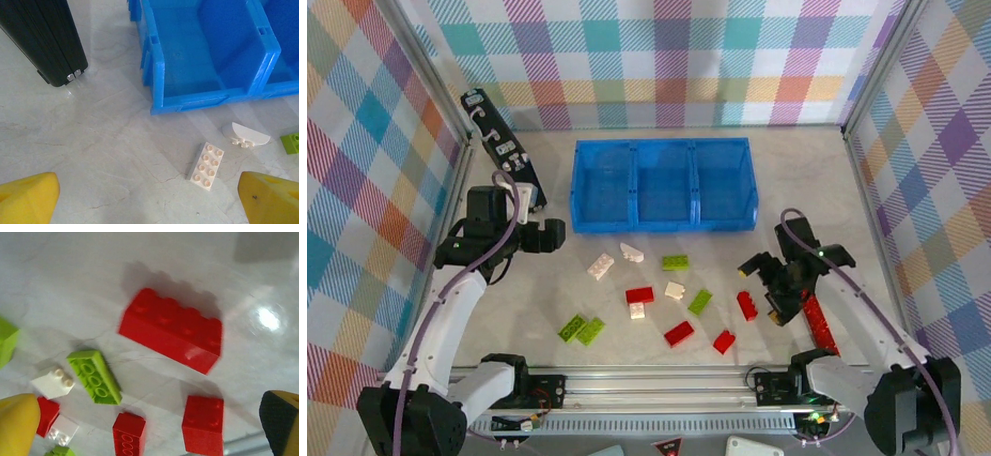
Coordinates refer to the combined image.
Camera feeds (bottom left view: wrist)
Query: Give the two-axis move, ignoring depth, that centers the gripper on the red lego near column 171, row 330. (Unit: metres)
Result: 0.014 to the right and 0.008 up
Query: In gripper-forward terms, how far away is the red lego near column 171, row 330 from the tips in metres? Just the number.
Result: 0.049
